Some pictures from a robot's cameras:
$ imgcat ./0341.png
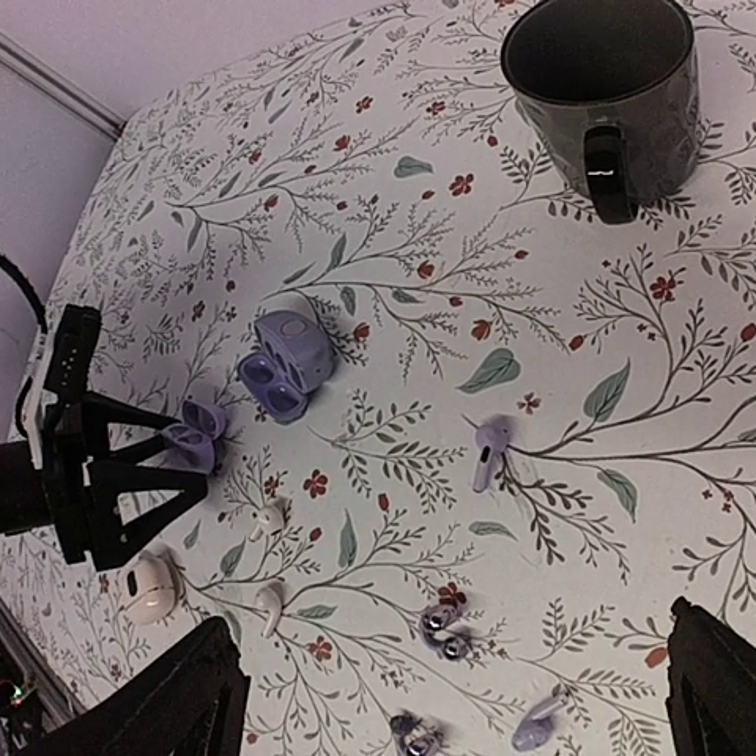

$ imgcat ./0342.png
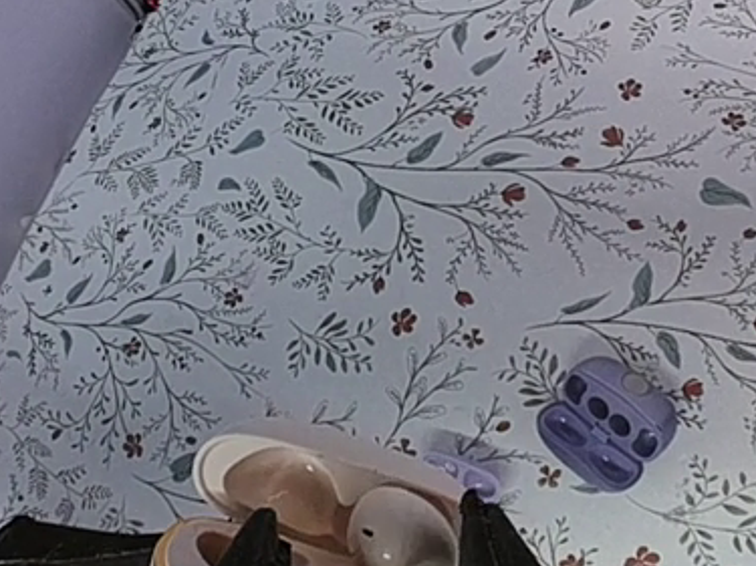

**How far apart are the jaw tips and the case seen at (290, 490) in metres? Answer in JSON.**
{"result_m": 0.022}

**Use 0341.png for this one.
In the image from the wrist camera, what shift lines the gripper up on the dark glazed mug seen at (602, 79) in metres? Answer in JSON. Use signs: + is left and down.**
{"left_m": -0.083, "down_m": -0.124}

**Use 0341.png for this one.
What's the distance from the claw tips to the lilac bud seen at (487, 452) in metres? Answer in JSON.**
{"result_m": 0.157}

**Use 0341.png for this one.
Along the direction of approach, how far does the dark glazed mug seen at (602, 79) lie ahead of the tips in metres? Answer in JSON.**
{"result_m": 0.231}

